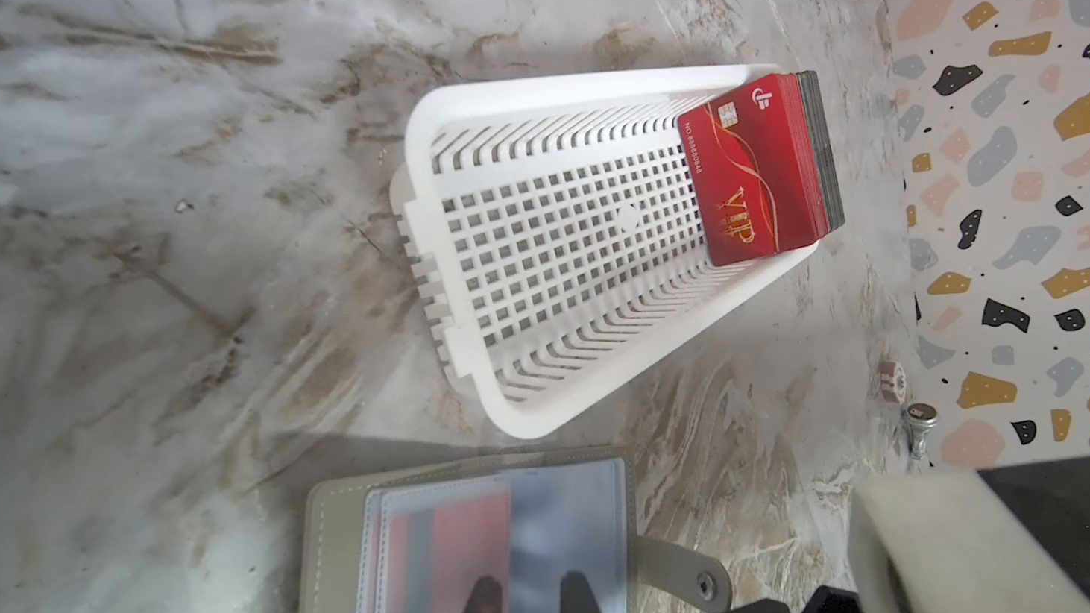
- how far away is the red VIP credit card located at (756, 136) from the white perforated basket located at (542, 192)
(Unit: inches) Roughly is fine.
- 5 in
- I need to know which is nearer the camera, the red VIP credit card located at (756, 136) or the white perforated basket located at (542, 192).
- the white perforated basket
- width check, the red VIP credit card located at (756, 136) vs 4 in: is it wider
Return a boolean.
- false
